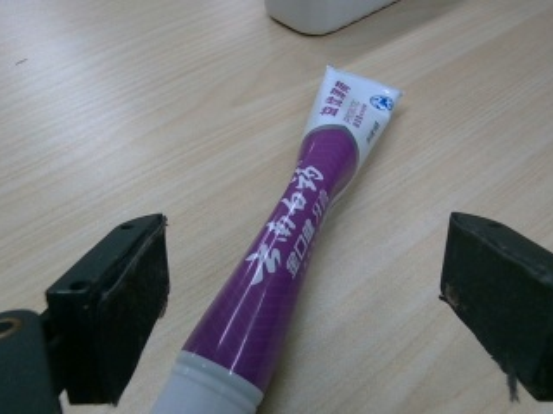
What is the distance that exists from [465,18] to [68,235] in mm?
304

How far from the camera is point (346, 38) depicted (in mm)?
268

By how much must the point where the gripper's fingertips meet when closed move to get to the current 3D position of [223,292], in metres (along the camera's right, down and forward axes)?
(-0.027, 0.020, 0.008)

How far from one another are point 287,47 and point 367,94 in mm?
94

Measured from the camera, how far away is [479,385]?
0.414 feet

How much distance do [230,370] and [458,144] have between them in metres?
0.163

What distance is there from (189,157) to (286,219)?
91 mm

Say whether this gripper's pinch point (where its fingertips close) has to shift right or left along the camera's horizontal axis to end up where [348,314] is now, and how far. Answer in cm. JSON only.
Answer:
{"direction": "right", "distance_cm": 1.8}

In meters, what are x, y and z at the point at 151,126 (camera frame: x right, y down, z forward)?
(-0.073, -0.047, 0.219)

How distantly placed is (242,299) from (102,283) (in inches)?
2.17

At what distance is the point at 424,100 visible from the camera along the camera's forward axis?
0.221 m

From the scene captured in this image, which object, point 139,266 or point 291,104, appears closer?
point 139,266

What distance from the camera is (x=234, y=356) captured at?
4.25 inches

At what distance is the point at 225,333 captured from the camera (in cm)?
11.1

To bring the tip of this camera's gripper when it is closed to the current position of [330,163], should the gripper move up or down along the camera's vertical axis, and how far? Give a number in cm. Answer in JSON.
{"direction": "up", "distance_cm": 2.5}

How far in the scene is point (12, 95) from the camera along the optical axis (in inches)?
9.73

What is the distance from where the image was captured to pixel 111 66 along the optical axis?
264mm

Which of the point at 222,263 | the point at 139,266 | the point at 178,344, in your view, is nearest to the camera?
the point at 139,266

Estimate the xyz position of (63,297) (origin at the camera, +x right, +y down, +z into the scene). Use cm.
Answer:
(-3.6, 1.5, 6.3)

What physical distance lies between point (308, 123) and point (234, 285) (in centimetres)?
9.1

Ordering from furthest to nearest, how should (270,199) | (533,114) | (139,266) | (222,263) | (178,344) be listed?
(533,114)
(270,199)
(222,263)
(178,344)
(139,266)

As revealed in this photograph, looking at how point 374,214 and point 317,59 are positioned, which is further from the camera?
point 317,59

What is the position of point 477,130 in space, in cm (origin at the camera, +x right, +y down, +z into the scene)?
(11.0, -4.2, 20.4)

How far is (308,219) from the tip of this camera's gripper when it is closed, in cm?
2.1

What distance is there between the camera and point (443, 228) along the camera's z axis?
166 millimetres

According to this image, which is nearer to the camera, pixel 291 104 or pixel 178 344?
pixel 178 344

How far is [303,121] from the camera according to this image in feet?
0.706
